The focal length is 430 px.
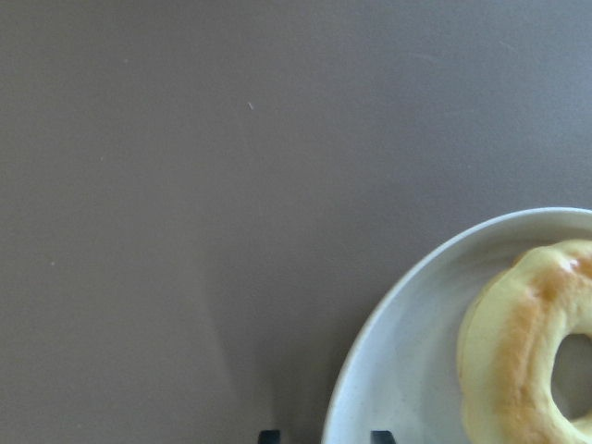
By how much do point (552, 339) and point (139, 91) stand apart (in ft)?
0.608

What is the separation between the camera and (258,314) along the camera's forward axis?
0.559 feet

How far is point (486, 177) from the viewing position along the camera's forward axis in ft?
0.643

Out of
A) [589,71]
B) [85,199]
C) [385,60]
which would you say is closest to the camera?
[85,199]

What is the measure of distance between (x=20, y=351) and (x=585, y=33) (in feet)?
0.949

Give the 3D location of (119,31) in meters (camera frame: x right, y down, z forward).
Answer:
(-0.071, -0.078, 0.173)

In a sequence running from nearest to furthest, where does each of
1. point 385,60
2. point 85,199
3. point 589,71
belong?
point 85,199 → point 385,60 → point 589,71

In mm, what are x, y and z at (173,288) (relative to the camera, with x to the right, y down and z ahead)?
(-47, 24, 166)

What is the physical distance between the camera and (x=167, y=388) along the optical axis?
0.161 metres

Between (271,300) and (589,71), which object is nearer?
(271,300)

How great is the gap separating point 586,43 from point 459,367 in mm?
175

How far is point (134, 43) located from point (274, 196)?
0.274 ft

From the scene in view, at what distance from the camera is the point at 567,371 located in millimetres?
179

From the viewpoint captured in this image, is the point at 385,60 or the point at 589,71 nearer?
the point at 385,60

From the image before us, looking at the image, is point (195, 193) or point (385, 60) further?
point (385, 60)

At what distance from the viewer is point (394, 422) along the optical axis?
167 millimetres

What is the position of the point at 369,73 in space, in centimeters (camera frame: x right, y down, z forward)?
(3.2, -6.7, 19.1)

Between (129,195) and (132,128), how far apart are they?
0.088ft

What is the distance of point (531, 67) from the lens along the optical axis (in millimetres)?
207

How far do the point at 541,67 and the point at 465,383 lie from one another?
0.155 meters

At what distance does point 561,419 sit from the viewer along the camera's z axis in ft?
0.521

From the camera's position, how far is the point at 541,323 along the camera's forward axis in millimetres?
159

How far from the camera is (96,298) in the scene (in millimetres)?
160
